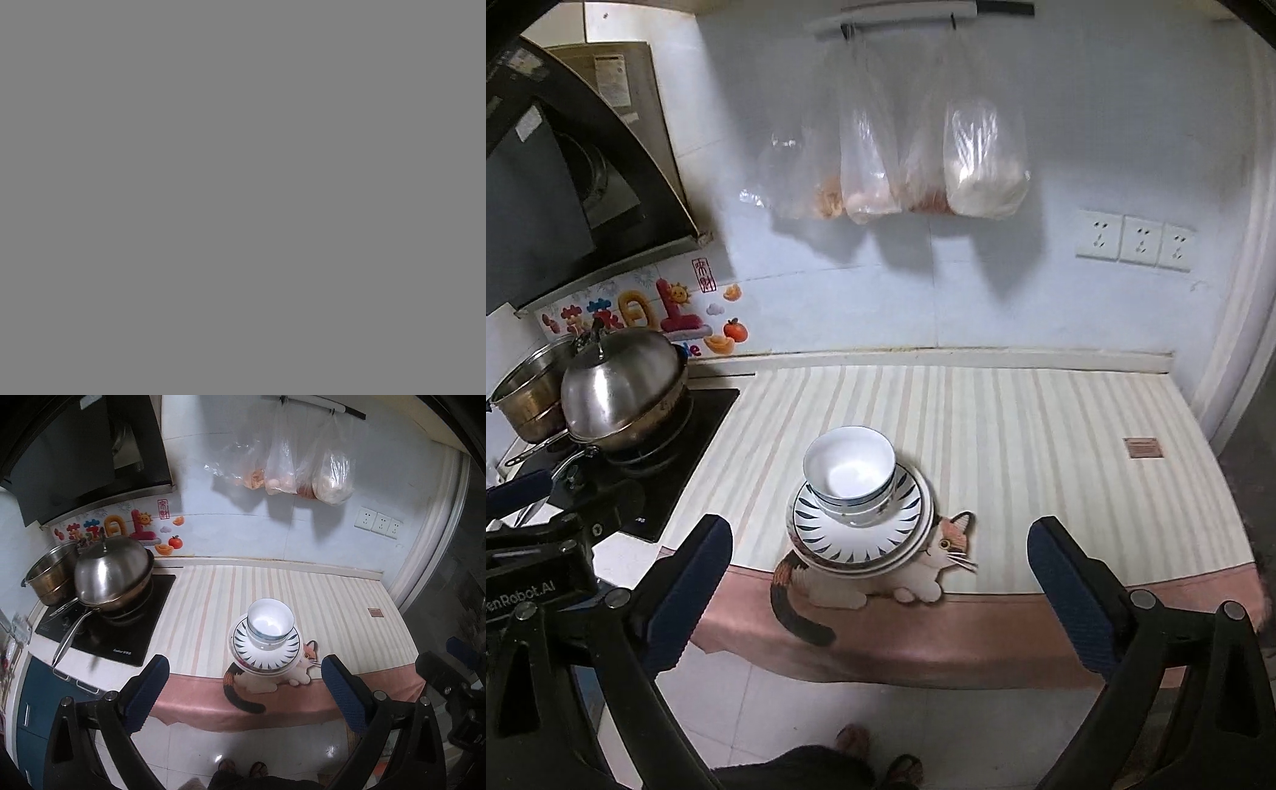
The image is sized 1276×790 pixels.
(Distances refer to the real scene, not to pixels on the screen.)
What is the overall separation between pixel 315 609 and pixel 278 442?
55.3cm

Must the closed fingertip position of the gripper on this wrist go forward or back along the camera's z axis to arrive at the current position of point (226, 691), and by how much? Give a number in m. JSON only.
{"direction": "forward", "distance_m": 0.294}

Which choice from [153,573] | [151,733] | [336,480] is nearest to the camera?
[336,480]

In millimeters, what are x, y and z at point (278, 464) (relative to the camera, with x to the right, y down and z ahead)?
(94, -371, 402)

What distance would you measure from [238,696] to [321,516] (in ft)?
2.134

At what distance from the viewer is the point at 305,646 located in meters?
0.526

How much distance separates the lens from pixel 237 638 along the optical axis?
0.496m

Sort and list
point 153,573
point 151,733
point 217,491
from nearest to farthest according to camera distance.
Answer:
point 217,491
point 153,573
point 151,733

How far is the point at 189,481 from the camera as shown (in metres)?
0.515

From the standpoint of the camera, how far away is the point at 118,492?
0.437 meters

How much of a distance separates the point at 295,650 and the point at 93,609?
0.585 metres

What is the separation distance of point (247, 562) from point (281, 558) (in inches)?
5.61

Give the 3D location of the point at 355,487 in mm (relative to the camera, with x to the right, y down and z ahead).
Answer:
(400, -411, 489)

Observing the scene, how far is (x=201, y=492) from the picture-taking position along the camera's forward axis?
0.549 metres

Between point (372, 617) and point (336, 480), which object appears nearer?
point (336, 480)

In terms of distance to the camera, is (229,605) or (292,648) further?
(229,605)

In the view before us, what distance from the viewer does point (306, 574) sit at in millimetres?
765

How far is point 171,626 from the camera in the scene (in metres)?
0.551

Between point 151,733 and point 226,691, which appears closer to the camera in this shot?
point 226,691

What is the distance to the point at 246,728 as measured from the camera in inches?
17.37

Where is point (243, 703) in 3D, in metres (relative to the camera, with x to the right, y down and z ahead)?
(-0.002, 0.248, 0.405)

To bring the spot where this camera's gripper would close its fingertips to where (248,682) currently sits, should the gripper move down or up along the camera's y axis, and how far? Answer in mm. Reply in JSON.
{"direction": "down", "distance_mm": 172}

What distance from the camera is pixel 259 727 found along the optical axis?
0.438 metres

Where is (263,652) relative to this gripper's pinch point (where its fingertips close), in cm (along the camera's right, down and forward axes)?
(5.3, 10.1, 35.0)

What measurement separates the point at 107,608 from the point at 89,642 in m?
0.188

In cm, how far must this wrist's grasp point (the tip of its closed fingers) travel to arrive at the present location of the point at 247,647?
37.0

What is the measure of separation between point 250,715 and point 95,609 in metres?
0.507
